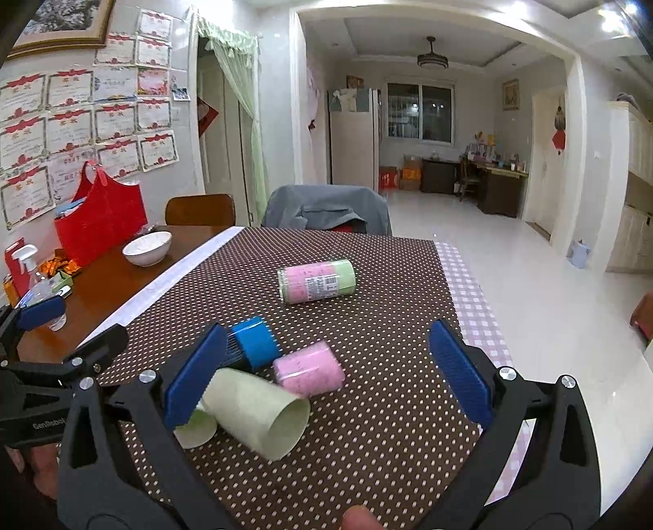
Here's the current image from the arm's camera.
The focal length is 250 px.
> Quick check: how far is the pale green cup near (257, 412) from the spot at pixel (354, 163)?
3.86 metres
> Quick check: how far is the white paper cup near (196, 428) from the spot at pixel (412, 295)?
0.42 metres
> Quick check: how far is the spot at pixel (414, 160) from the spot at pixel (352, 162)?
1.57 metres
> Quick check: how far is the spot at pixel (199, 171) from the spot at pixel (449, 131)?
4.61 metres
